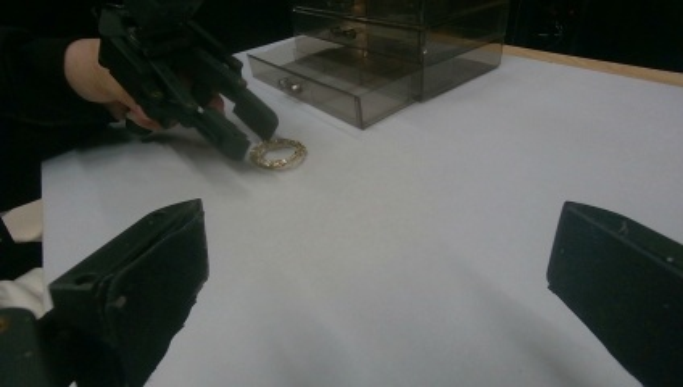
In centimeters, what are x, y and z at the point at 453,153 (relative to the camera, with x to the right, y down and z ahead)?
(8.6, -3.0, 26.7)

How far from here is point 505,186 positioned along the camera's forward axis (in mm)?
231

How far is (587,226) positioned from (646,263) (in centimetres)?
1.4

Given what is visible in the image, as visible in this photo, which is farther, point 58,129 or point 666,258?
point 58,129

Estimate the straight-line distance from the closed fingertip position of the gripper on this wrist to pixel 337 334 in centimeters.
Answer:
7.5

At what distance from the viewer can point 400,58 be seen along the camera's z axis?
13.53 inches

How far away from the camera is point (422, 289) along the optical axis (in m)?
0.173

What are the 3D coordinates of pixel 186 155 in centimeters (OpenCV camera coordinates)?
(-13.6, -3.3, 30.7)

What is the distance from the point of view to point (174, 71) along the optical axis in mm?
275

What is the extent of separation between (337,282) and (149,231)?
12.3 centimetres

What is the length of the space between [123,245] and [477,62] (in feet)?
1.271

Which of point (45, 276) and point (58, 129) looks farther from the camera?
point (58, 129)

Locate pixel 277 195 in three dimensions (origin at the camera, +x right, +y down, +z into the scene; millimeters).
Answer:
(-44, 2, 247)

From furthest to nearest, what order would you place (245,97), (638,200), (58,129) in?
(58,129) > (245,97) > (638,200)

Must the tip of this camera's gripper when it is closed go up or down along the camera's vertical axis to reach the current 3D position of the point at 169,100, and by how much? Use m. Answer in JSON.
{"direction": "up", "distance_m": 0.070}

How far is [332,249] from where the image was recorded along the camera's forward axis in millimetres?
201

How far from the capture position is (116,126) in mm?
372

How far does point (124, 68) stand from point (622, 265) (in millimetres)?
283

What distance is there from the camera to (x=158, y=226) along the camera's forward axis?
0.240 feet

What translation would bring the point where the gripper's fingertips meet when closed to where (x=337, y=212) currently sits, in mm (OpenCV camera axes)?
(-11, 6, 115)

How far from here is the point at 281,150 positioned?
29.7 cm

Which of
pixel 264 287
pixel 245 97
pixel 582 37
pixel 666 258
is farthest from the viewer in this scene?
pixel 582 37

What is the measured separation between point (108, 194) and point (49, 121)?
114 millimetres

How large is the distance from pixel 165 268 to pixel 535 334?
149 mm

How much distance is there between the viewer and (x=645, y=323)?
0.068m

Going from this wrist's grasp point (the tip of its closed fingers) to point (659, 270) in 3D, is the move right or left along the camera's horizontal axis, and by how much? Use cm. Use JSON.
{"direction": "right", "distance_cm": 5.0}

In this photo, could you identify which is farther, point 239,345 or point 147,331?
point 239,345
